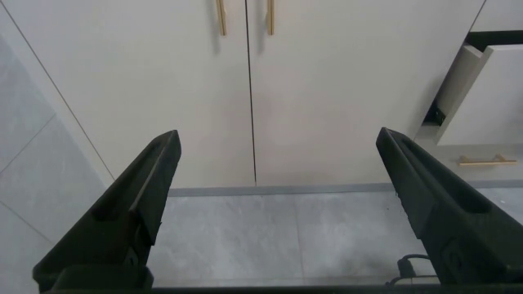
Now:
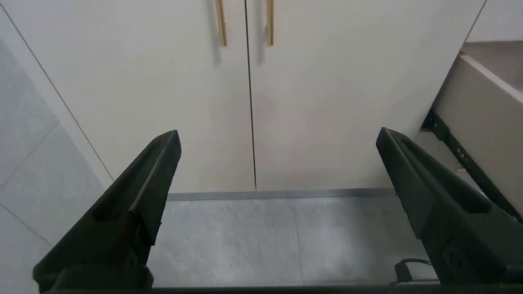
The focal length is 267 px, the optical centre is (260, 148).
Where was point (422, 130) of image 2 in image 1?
[423, 125]
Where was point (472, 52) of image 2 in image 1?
[477, 43]
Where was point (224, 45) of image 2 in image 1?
[223, 34]
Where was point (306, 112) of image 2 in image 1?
[306, 104]
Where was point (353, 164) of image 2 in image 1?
[354, 159]
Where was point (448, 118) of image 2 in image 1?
[447, 109]
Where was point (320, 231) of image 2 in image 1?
[321, 227]
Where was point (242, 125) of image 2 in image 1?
[242, 118]
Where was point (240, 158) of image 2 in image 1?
[240, 152]
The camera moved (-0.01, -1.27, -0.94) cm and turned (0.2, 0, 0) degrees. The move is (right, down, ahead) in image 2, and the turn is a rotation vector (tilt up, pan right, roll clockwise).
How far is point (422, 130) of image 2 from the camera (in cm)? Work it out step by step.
In image 1: (423, 125)
Lens distortion: small
With the camera's turn undone = (423, 125) rotated by (-0.2, 0, 0) degrees = (423, 126)
Shift in y = 126 - 130 = -4 px, too small to triangulate
Depth by eye ~ 63.8 cm
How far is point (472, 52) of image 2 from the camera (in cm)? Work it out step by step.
In image 1: (477, 43)
Lens distortion: small
With the camera's turn undone = (477, 43) rotated by (-0.2, 0, 0) degrees = (477, 44)
Shift in y = 44 - 52 = -8 px, too small to triangulate
Depth by eye ~ 50.5 cm
